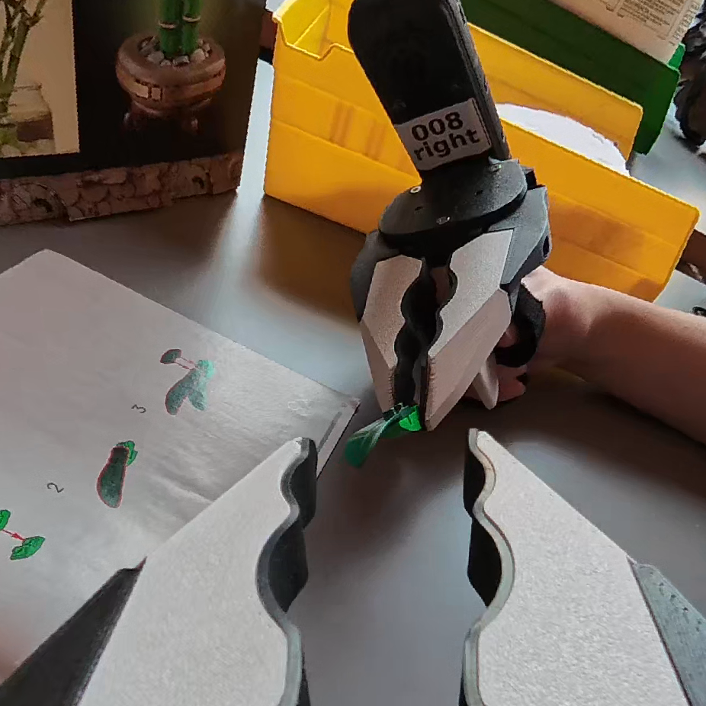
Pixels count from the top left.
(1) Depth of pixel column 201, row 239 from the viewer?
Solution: 39 centimetres
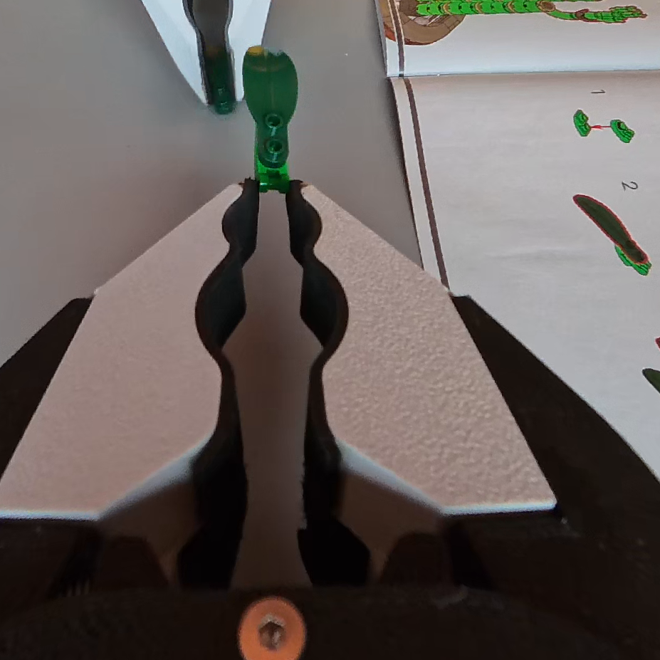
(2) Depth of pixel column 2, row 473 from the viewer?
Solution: 7 centimetres
